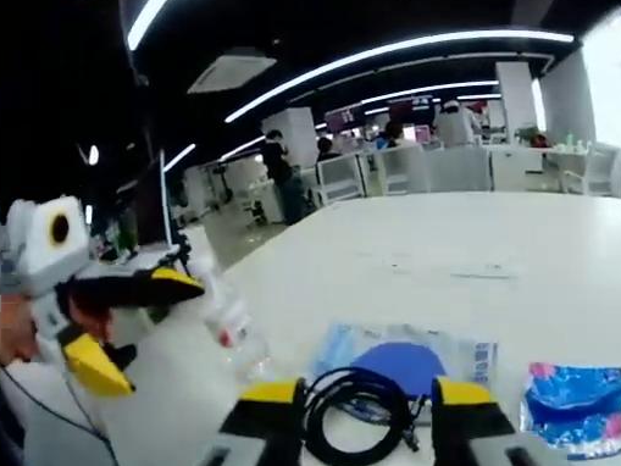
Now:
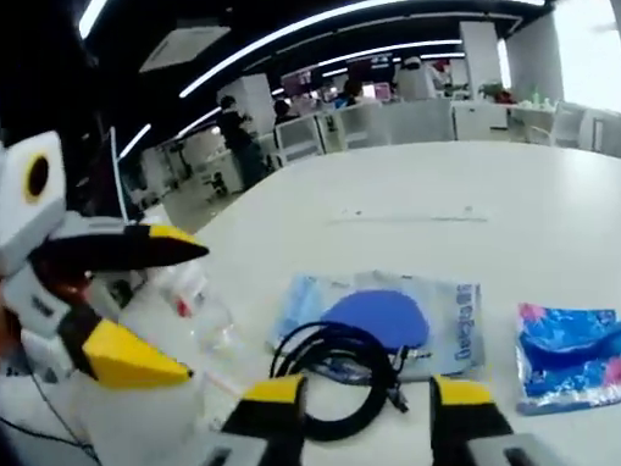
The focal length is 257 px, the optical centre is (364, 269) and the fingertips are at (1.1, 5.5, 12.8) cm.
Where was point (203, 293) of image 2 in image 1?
[246, 329]
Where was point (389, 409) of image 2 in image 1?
[403, 448]
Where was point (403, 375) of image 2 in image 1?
[419, 419]
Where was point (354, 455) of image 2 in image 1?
out of view
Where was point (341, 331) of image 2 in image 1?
[367, 376]
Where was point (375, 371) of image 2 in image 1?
[394, 414]
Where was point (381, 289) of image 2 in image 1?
[408, 342]
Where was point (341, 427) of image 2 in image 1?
[357, 458]
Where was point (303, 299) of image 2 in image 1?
[337, 345]
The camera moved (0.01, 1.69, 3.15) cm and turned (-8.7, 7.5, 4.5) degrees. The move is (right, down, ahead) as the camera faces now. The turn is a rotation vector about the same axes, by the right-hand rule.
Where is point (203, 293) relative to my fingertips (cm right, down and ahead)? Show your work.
In image 1: (246, 329)
Lens distortion: too large to triangulate
Depth by eye ≈ 24.2 cm
Right of the camera ≈ -17.8 cm
Down from the camera ≈ 2.7 cm
Offset = (right, down, depth) − fingertips = (-17.8, 2.7, 24.2) − (1.1, 5.5, 12.8) = (-18.9, -2.8, 11.4) cm
Is that point where the fingertips would close? no
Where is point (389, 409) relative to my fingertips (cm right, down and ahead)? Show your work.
In image 1: (403, 448)
Lens distortion: too large to triangulate
Depth by eye ≈ 18.8 cm
Right of the camera ≈ 2.1 cm
Down from the camera ≈ 11.6 cm
Offset = (right, down, depth) − fingertips = (2.1, 11.6, 18.8) − (1.1, 5.5, 12.8) = (1.0, 6.1, 6.0) cm
Is that point where the fingertips would close? no
